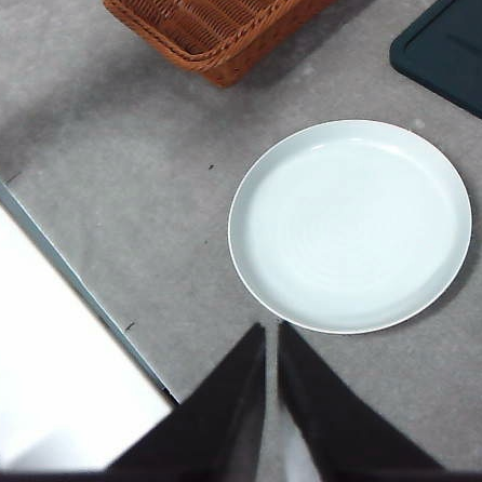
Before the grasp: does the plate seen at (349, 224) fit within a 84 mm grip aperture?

Nope.

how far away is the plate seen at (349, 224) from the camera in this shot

39.2 cm.

